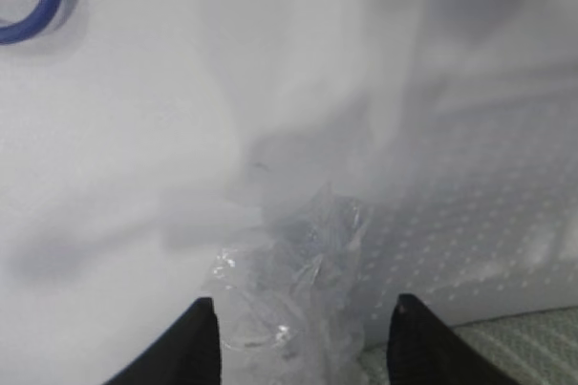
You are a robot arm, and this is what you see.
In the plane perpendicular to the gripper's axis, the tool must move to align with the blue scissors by 3 inches left and 3 inches up.
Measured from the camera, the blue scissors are 5 inches away.
